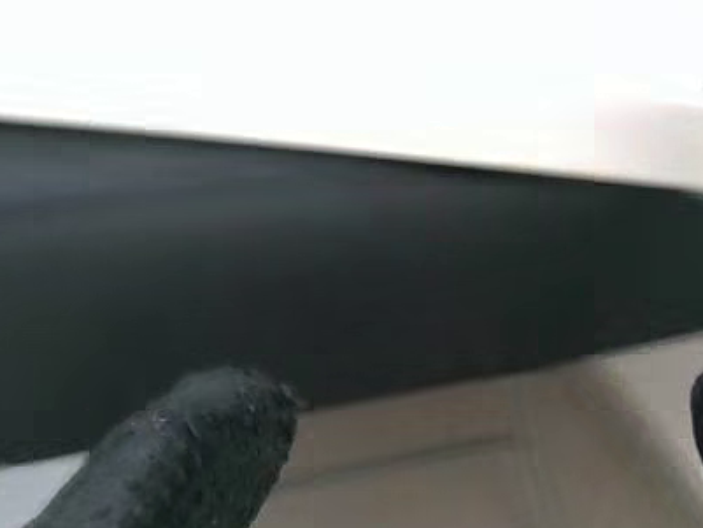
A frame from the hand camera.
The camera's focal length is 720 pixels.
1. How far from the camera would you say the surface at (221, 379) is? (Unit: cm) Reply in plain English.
The camera's distance to the surface at (221, 379) comes out to 9.3 centimetres.
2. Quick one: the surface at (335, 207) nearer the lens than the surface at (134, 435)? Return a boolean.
False
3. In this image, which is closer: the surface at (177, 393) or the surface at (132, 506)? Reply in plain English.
In this photo, of the surface at (177, 393) and the surface at (132, 506), the one closer to the camera is the surface at (132, 506).
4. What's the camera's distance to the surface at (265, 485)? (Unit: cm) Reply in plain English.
The surface at (265, 485) sits 9.7 centimetres from the camera.
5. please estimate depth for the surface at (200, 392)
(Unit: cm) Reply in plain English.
The depth of the surface at (200, 392) is 8.7 centimetres.
